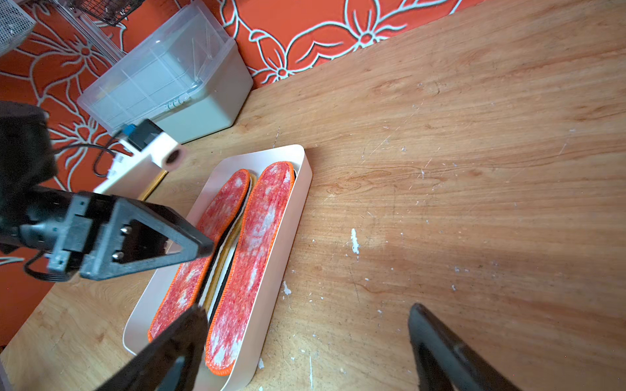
Can you tell how far point (254, 299) is from the camera?
Answer: 22.2cm
Can you tell how far point (254, 81) is from the camera?
Answer: 63.1cm
Can you tell how far point (456, 158) is from the camera?
Answer: 24.0cm
Can you tell how far point (381, 104) is from the camera?
Answer: 34.0cm
Can you tell how far point (528, 270) is from the camera?
Answer: 17.0cm
Can you tell how far point (213, 205) is from the camera?
Answer: 34.7cm
Looking at this photo, what's the depth of point (504, 258)?
Answer: 17.9cm
